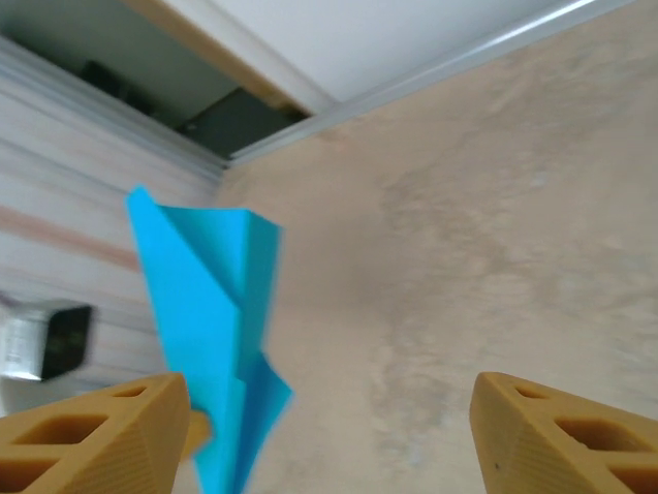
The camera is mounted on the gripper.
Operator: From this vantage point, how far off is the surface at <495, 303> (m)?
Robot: 0.338 m
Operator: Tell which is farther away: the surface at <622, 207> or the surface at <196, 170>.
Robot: The surface at <196, 170>
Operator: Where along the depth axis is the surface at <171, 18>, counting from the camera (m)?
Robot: 0.608 m
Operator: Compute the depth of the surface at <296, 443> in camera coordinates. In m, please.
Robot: 0.440 m
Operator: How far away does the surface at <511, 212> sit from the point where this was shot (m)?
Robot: 0.355 m
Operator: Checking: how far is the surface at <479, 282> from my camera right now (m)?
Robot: 0.354 m
